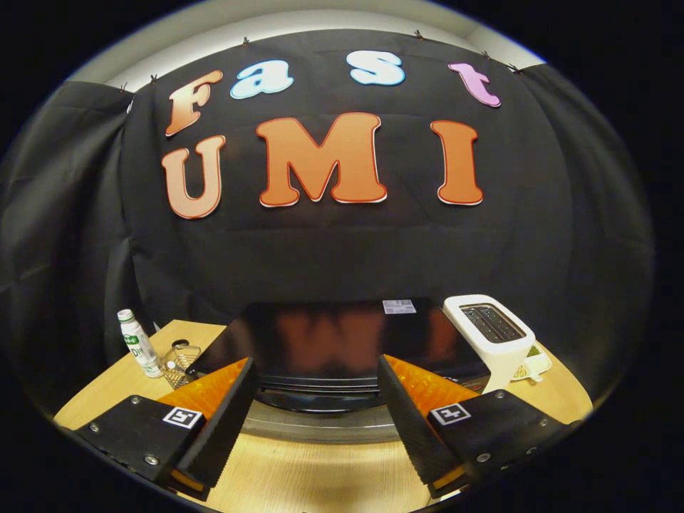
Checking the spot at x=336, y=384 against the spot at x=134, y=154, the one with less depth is the spot at x=336, y=384.
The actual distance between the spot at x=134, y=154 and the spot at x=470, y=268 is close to 127 centimeters.
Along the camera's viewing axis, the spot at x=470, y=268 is 61 centimeters out.
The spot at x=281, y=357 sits 21 centimeters from the camera.
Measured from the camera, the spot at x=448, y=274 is 62 centimeters away.
